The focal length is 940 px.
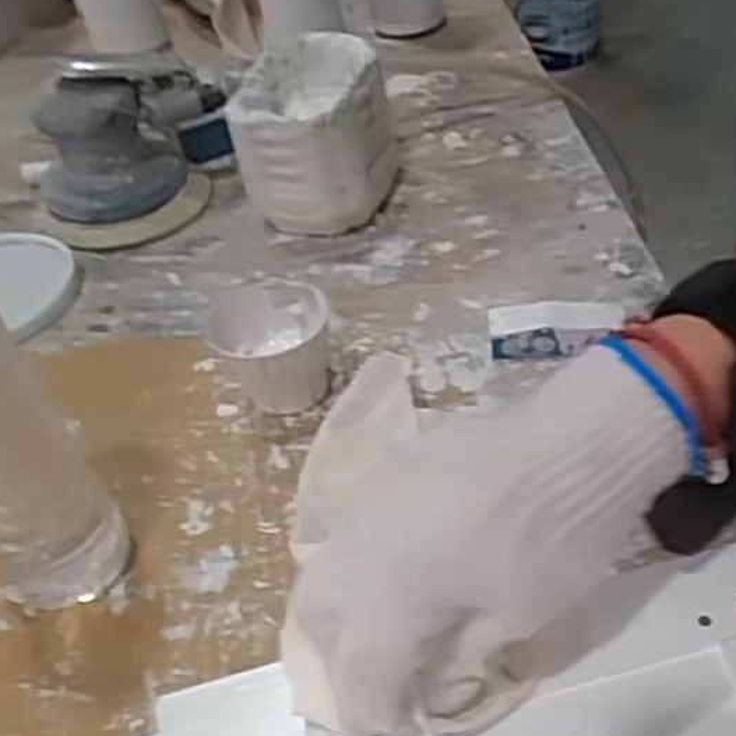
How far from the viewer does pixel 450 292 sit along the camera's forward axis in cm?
59.5

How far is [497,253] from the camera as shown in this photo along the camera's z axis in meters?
0.624

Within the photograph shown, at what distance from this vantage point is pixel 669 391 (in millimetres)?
264

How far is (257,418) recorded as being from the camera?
1.749 ft

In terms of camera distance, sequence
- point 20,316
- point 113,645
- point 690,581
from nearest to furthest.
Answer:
point 690,581
point 113,645
point 20,316

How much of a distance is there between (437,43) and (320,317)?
0.440 metres

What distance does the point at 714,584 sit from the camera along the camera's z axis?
1.043 ft

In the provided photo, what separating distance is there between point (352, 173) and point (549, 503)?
1.368 feet

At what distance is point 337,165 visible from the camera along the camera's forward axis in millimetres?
629

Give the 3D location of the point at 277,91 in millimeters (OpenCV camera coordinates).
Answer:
(-53, -175, 697)

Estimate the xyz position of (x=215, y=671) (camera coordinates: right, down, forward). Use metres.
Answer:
(-0.066, 0.131, 0.407)

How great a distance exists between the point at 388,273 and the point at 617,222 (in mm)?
153

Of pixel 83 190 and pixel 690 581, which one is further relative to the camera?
pixel 83 190

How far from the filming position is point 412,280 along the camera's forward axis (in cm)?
61.7

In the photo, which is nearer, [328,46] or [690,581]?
[690,581]

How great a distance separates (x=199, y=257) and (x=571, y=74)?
216.3 centimetres

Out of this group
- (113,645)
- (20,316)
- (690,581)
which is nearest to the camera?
(690,581)

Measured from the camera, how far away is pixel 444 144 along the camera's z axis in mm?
750

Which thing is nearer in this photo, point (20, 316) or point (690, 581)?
point (690, 581)

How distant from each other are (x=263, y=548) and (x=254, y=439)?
79 mm

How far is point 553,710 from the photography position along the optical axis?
29.4cm

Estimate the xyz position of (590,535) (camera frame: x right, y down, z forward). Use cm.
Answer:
(6.3, 4.7, 25.9)

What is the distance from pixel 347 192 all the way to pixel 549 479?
0.418 meters
